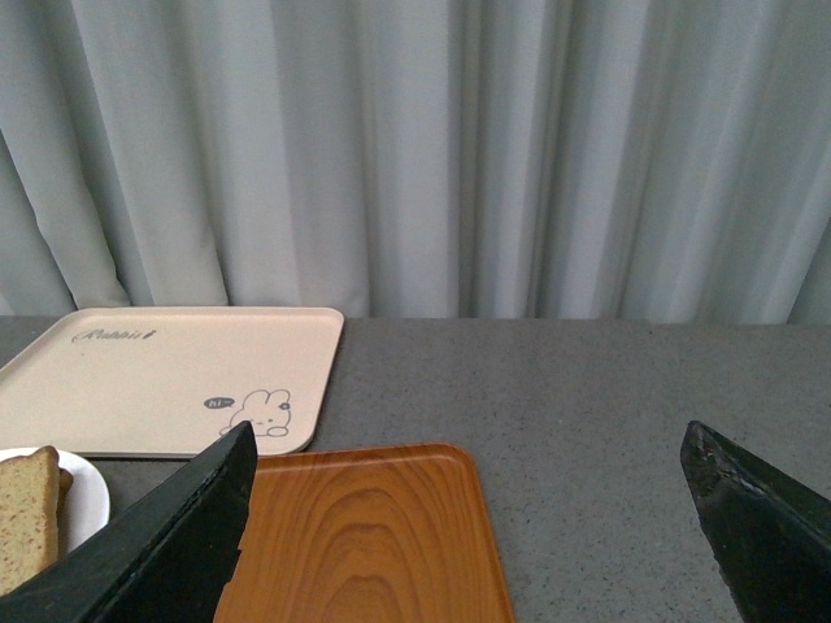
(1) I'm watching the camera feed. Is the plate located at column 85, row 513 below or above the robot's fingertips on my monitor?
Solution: below
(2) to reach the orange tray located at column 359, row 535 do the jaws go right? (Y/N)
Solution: N
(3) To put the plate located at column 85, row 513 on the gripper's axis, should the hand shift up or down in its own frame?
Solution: down
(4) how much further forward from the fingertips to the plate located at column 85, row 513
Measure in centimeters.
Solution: 19.6 centimeters
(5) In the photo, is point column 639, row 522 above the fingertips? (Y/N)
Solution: N
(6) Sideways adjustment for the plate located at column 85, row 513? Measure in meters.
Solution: 0.270 meters to the left
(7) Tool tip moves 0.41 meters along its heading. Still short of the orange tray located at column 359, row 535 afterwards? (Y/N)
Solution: N
